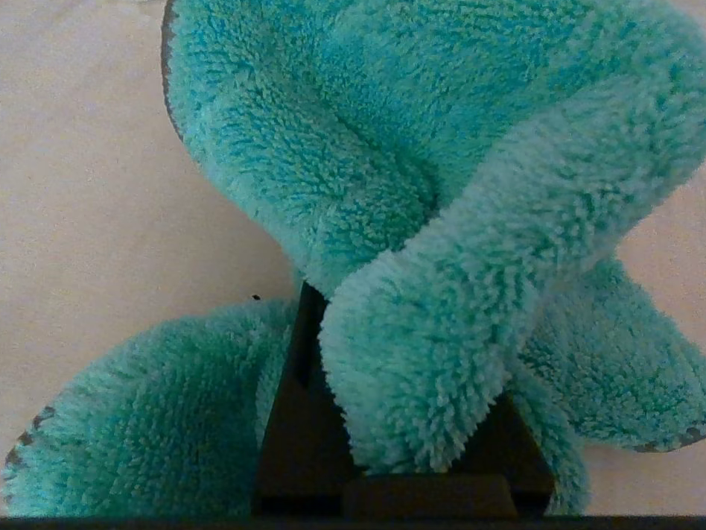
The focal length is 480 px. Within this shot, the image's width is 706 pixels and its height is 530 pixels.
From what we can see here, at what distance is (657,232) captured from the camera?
0.171m

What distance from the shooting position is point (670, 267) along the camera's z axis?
0.539 ft

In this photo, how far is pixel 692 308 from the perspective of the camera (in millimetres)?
159

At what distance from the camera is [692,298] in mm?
161

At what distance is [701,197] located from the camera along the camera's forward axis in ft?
0.598

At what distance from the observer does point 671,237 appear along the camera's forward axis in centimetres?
17.0
